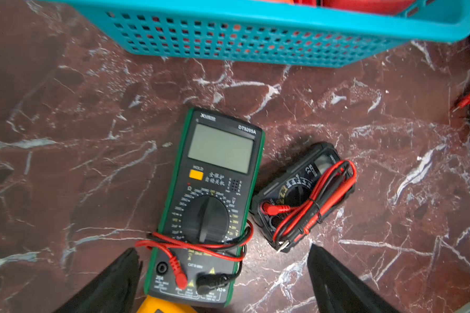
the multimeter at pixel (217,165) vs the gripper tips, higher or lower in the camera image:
higher
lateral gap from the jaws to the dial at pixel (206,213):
1.7cm left
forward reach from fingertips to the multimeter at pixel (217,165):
9.4cm
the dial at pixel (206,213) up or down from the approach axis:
down
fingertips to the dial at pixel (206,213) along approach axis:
6.2cm
